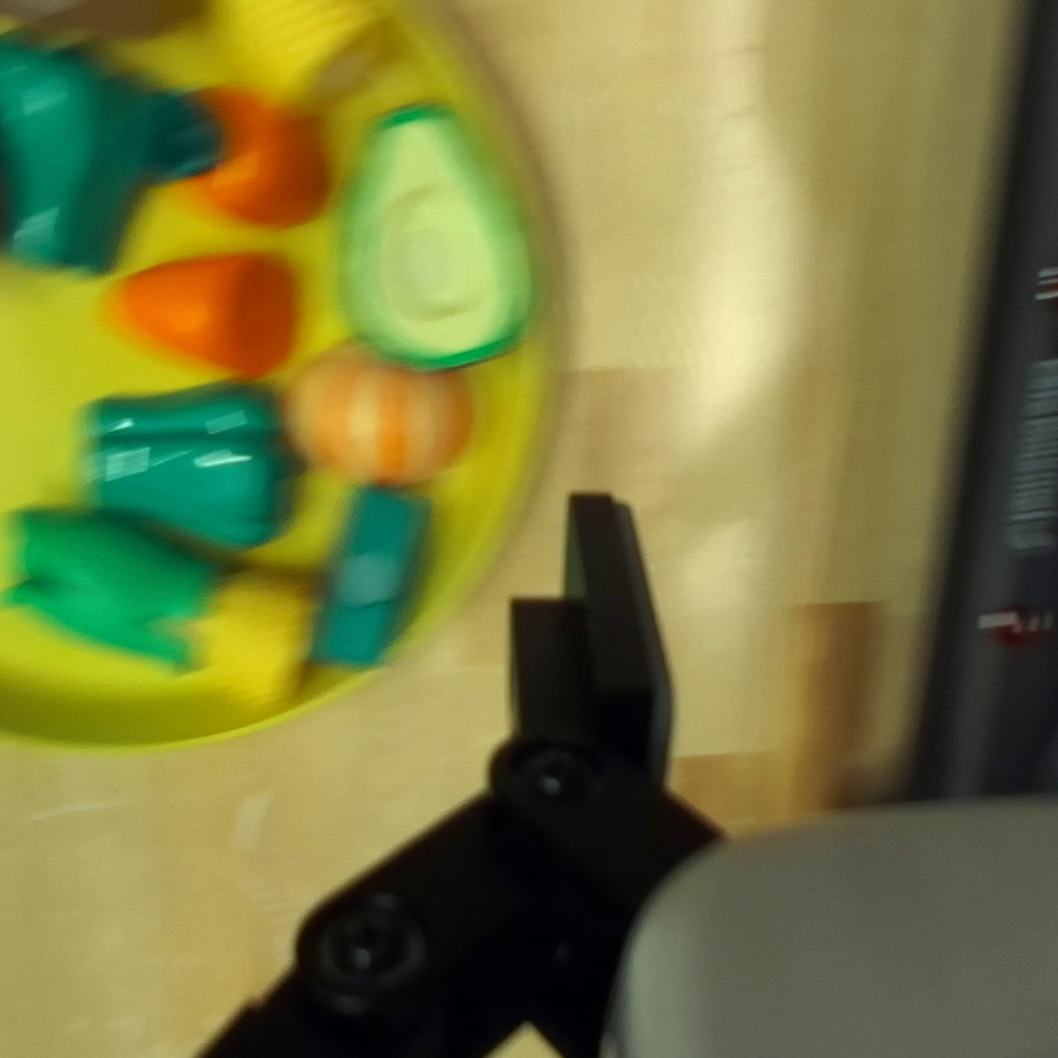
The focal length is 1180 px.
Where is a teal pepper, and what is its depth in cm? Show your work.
Pixel: (94, 133)
Edge pixels: (33, 263), (109, 72)
Size in the image = √((109 - 33)² + (263 - 72)²) = 206 px
Real size ≈ 5.1 cm
Depth = focal length × real size / size in the image = 1180 × 5.1 / 206 = 29.2 cm
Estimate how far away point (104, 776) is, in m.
0.377
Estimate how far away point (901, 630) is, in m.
0.399
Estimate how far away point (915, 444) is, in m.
0.377
